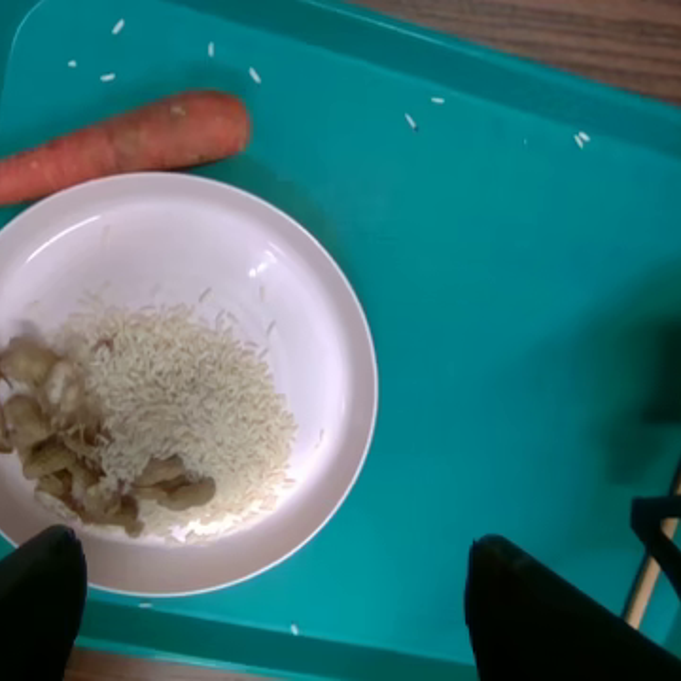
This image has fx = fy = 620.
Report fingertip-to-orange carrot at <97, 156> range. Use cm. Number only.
18.5
